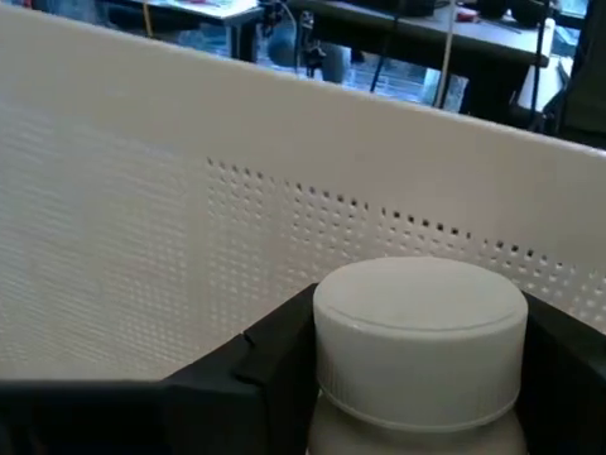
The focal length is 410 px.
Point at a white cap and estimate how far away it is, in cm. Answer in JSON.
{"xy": [421, 316], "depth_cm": 7.9}
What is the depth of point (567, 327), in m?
0.077
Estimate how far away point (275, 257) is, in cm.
12.9
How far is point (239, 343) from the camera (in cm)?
7.1
